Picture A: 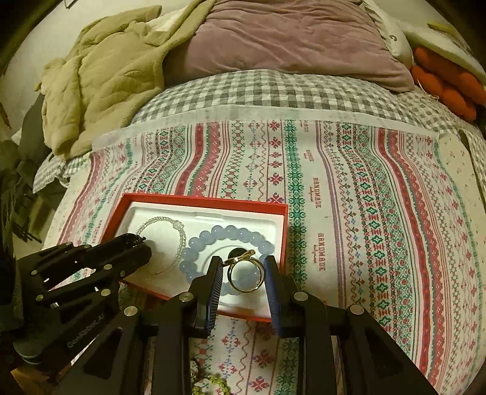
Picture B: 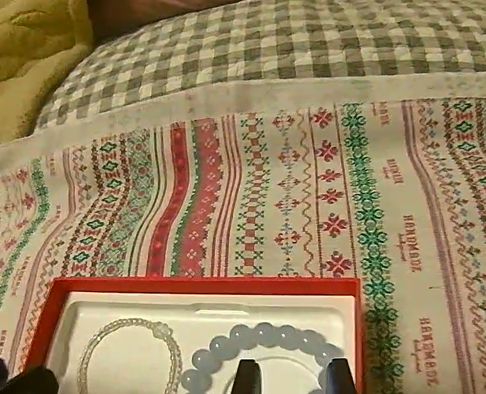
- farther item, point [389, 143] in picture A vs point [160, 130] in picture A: point [160, 130] in picture A
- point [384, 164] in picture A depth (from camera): 21.1 cm
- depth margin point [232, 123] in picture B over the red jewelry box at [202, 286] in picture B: 13.1 cm
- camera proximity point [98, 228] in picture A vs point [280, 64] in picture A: point [98, 228] in picture A
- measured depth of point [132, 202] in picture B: 34.0 cm
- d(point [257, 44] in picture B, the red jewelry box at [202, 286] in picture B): 27.0 cm
